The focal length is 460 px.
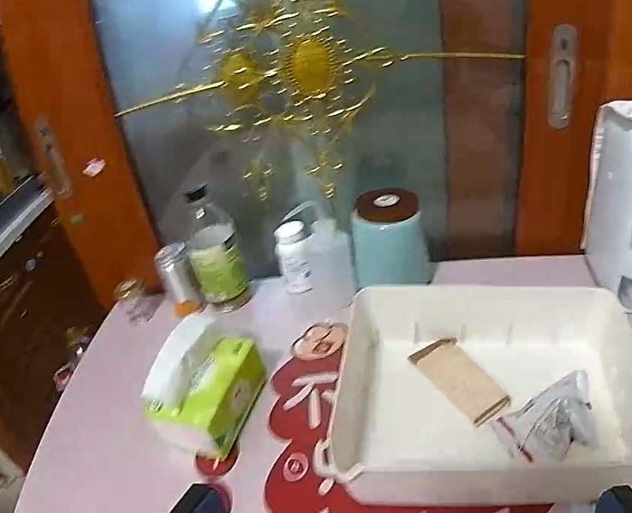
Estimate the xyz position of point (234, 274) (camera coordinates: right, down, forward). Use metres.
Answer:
(-0.122, 0.024, 0.683)

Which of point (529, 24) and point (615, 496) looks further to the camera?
point (529, 24)

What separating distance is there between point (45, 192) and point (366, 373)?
1655 mm

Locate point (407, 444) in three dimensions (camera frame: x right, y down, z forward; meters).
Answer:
(0.093, 0.196, 0.445)

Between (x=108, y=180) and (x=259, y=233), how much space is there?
27.6 centimetres

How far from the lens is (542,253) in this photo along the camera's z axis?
721mm

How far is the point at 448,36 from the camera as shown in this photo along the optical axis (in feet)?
1.895

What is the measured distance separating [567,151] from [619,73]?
15.5 centimetres

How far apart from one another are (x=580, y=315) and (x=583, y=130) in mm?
297

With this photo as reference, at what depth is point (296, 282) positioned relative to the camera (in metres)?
0.701

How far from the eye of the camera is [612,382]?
0.432m

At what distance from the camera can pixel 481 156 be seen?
672 millimetres

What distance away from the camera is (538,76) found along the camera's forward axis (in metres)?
0.570

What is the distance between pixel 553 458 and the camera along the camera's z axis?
1.214 feet

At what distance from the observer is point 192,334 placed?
505 millimetres

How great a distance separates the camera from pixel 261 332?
65.0cm

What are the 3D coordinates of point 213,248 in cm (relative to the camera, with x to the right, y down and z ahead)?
(-14.7, -1.5, 65.0)

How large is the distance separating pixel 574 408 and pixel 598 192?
350 mm

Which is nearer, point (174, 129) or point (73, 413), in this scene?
point (73, 413)

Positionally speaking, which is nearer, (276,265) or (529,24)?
(529,24)

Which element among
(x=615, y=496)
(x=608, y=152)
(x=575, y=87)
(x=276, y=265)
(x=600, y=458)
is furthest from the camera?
(x=276, y=265)

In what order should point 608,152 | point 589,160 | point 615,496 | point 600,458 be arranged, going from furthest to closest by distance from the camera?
point 589,160, point 608,152, point 600,458, point 615,496

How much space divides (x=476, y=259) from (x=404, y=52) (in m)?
0.346
